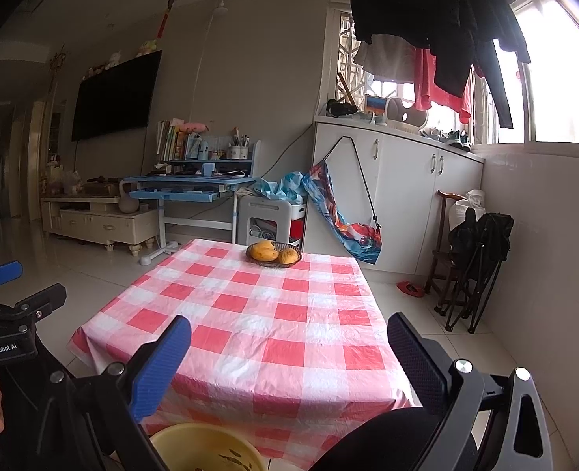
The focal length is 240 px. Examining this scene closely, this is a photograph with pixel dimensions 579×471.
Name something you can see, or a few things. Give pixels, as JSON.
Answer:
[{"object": "dark knee", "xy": [368, 451]}]

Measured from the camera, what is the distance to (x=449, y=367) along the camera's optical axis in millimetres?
63

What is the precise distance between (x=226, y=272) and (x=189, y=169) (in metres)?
1.347

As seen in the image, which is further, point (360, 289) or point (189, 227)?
point (189, 227)

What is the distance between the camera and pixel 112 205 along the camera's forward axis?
1.460 m

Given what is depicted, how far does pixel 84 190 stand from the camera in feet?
5.059

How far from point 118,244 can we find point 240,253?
157.6 cm

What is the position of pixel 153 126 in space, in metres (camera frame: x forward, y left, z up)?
(1.590, 1.088, 0.893)

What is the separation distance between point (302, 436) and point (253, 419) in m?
0.084

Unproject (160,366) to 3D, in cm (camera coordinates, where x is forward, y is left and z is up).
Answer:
(7.4, 5.0, -5.0)

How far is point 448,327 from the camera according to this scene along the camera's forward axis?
1.005 metres

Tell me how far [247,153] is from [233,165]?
4.98 inches

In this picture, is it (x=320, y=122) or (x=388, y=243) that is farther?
(x=388, y=243)

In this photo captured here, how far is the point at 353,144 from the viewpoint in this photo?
1.296m

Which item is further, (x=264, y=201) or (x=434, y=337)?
(x=264, y=201)

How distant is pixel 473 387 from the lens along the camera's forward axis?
5.0cm

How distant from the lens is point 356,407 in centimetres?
22.8

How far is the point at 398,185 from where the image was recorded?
1.327 metres
